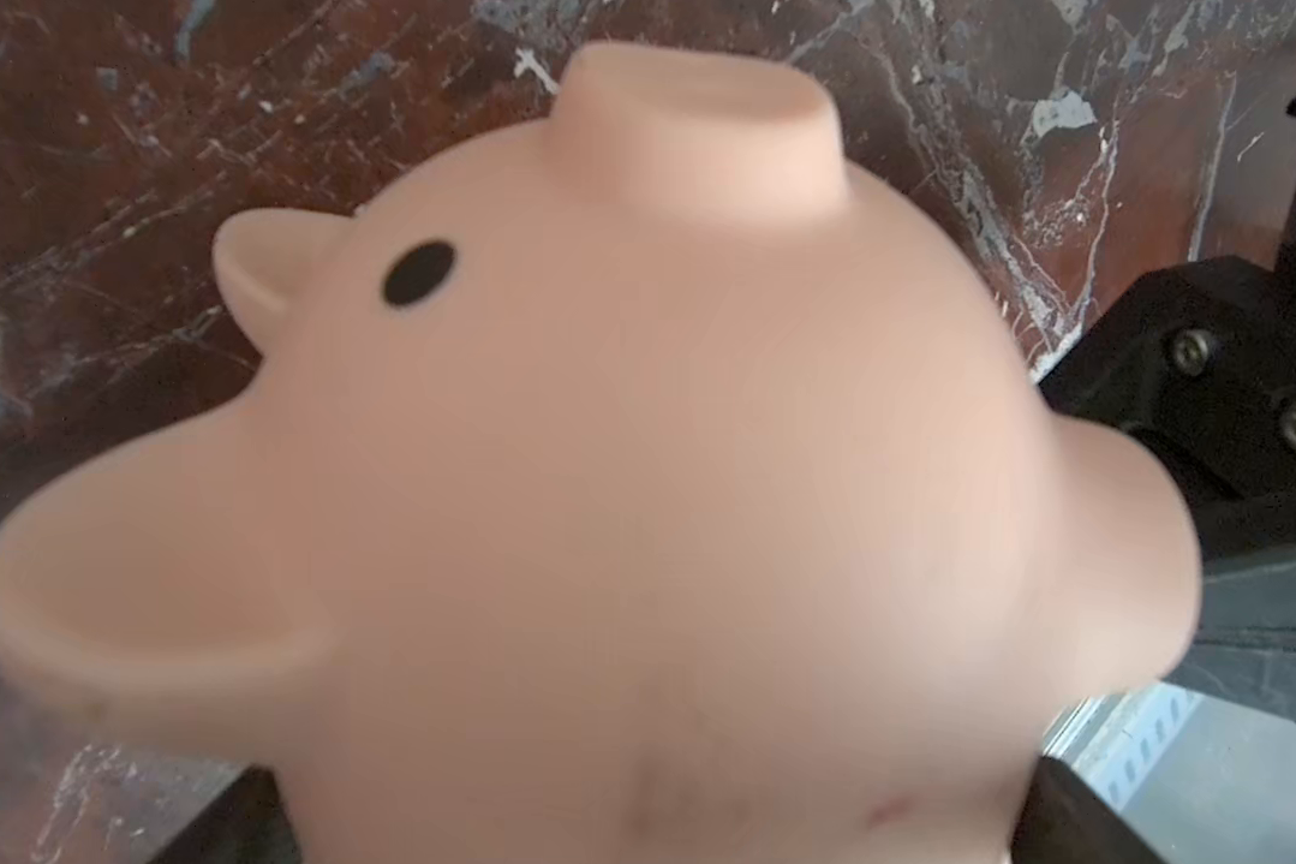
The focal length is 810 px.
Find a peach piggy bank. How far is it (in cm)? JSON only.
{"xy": [646, 566], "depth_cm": 6.3}
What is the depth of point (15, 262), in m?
0.11
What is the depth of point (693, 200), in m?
0.07
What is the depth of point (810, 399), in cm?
6.6
